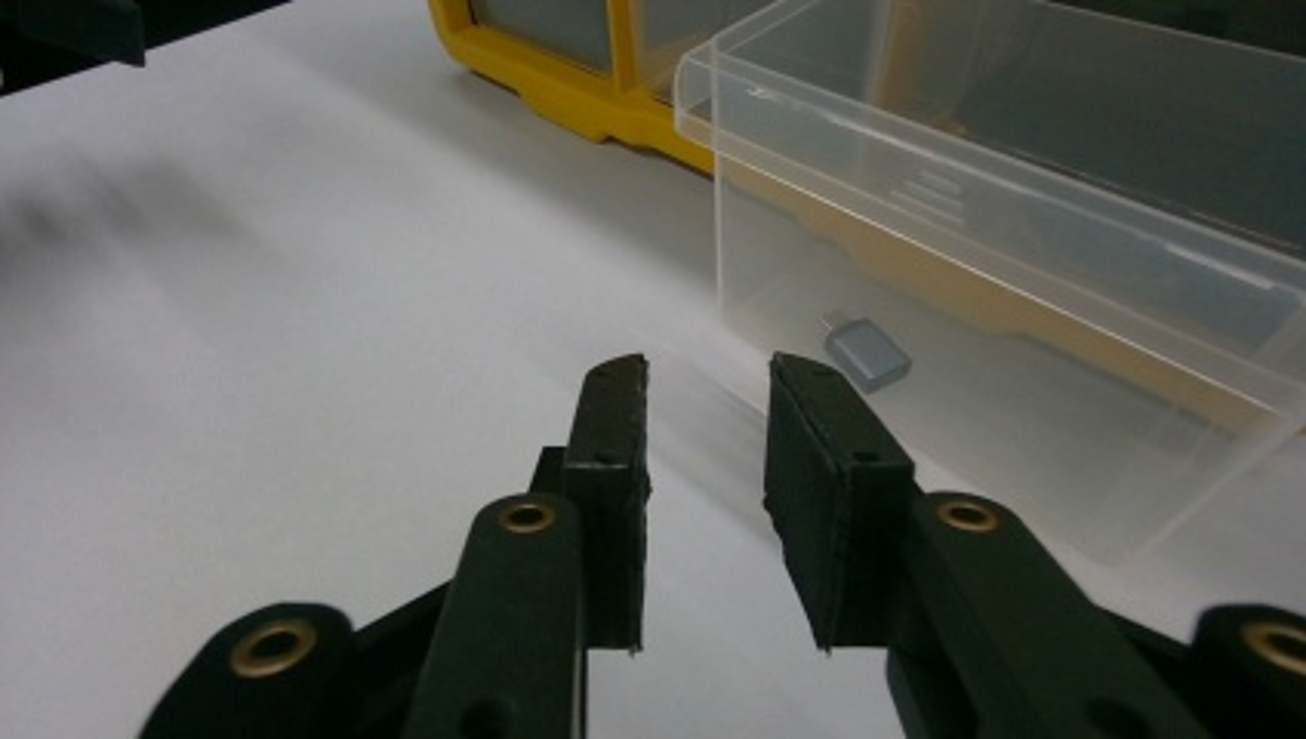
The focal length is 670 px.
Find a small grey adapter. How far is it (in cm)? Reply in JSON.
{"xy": [870, 352], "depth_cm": 16.1}
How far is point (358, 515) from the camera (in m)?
0.19
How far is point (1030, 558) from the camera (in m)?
0.06
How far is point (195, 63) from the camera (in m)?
0.41
